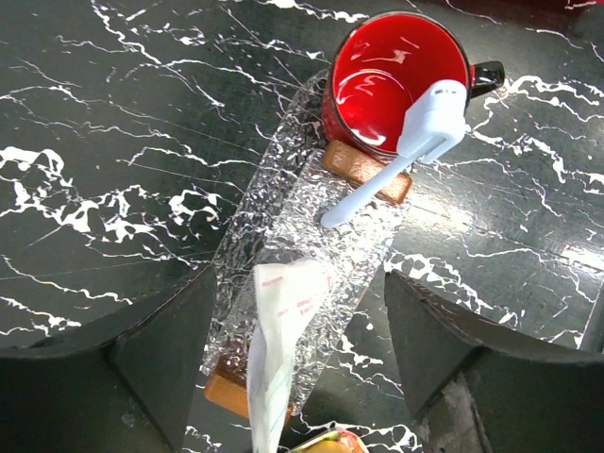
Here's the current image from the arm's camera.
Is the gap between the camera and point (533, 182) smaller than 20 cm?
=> Nope
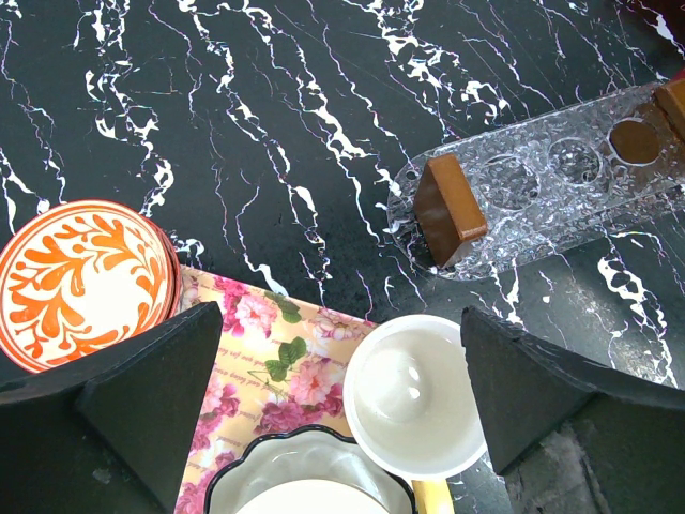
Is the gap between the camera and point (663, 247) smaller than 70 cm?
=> Yep
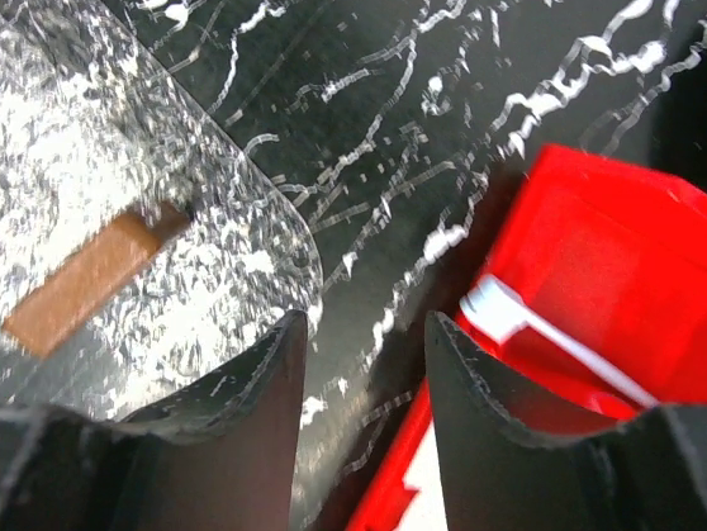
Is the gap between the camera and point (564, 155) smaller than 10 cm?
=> Nope
